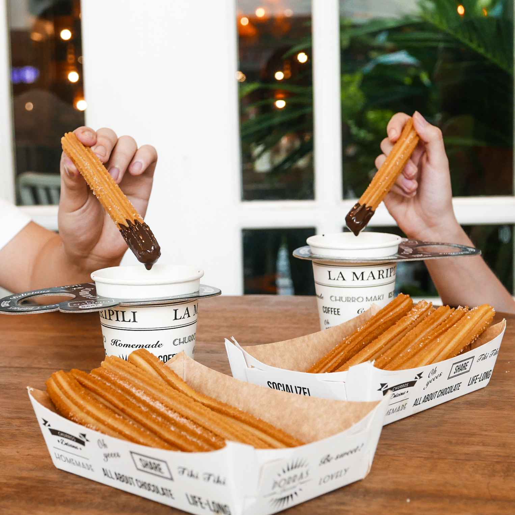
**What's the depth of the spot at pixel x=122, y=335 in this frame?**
about 0.742 m

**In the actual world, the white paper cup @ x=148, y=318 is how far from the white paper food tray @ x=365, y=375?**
about 0.177 m

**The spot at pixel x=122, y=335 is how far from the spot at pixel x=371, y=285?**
about 0.238 m

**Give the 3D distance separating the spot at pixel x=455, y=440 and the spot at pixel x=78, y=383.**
about 0.258 m

